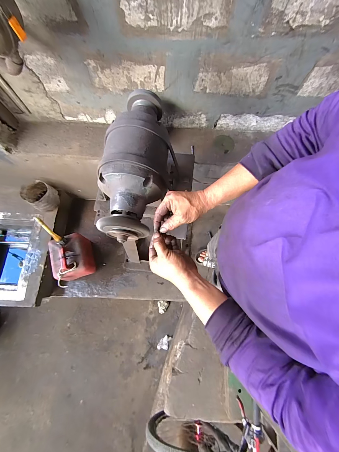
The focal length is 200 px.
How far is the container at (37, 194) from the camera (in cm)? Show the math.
Edge pixels: (24, 185), (56, 209)
Actual size ≈ 25.0 cm
Size in pixels = √((56 − 24)² + (209 − 185)²) = 40 px
Distance from the camera = focal length × actual size / size in pixels = 200 × 25.0 / 40 = 125.0 cm
